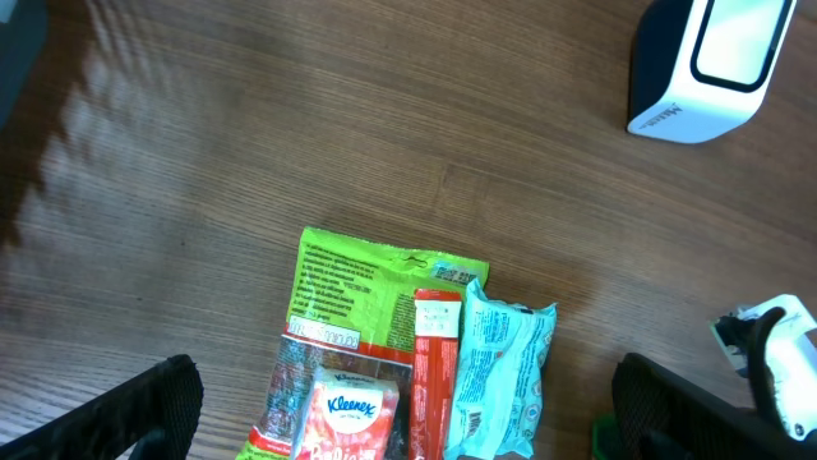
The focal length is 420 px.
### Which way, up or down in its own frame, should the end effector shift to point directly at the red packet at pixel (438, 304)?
To aim directly at the red packet at pixel (438, 304), the end effector must shift, in its own frame, down.

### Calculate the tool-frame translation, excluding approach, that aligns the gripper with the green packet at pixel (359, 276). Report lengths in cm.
In the tool frame, pointing the fingers straight at the green packet at pixel (359, 276) calls for a shift of 3.4 centimetres left and 8.2 centimetres down.

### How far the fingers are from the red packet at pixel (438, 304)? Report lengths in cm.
Around 19.6 centimetres to the red packet at pixel (438, 304).

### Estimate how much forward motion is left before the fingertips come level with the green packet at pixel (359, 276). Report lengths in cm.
17.2 centimetres.

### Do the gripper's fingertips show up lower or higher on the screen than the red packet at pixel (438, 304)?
In the picture, the gripper's fingertips appear lower than the red packet at pixel (438, 304).

